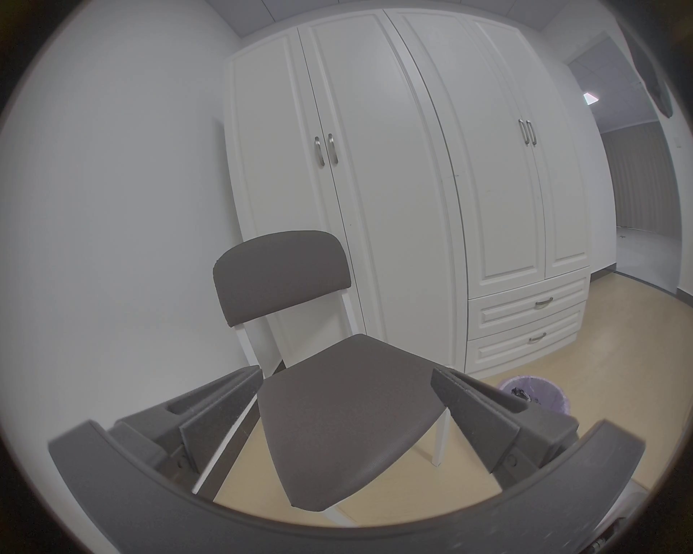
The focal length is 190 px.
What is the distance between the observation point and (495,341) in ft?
2.11

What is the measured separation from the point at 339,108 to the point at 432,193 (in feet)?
1.42

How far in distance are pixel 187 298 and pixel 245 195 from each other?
17.92 inches

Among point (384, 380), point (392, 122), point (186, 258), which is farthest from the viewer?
point (186, 258)

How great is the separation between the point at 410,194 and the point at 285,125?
51.0 centimetres

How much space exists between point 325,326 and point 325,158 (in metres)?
0.60

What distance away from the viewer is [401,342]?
691mm

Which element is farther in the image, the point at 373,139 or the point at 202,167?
the point at 202,167

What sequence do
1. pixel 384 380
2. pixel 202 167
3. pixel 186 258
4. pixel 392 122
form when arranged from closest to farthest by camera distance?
pixel 384 380, pixel 392 122, pixel 186 258, pixel 202 167

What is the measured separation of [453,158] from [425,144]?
0.354 ft

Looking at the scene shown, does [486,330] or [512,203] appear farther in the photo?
[486,330]

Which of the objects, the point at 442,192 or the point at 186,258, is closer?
the point at 442,192

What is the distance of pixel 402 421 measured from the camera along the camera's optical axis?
0.869 ft

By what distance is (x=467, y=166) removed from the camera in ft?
1.66

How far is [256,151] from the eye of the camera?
1.882 feet

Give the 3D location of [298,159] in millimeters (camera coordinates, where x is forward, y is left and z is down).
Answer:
(568, 166, -407)

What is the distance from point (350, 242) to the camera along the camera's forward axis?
2.035 feet

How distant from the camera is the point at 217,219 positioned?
0.79 metres

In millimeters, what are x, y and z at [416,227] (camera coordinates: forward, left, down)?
(580, -230, -166)

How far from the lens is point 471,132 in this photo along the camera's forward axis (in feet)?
1.54

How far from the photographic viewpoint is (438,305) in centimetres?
63.7

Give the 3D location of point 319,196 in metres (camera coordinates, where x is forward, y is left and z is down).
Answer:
(0.593, 0.091, -0.274)

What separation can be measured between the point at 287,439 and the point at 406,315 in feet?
1.77
